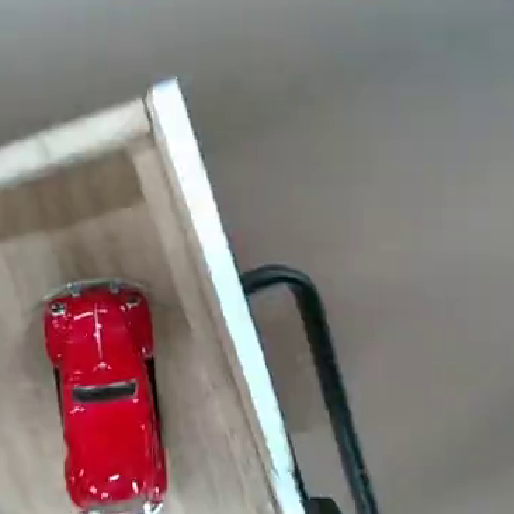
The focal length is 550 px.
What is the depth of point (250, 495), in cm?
26.5
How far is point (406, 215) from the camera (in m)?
0.371
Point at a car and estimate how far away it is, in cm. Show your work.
Location: (99, 333)
Edges: (59, 408), (156, 398)
Size in the image = sqrt((156 - 59)^2 + (408 - 398)^2) = 98 px
Actual size ≈ 4.0 cm
Distance = focal length * actual size / size in the image = 550 * 4.0 / 98 = 22.4 cm
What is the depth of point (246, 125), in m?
0.350
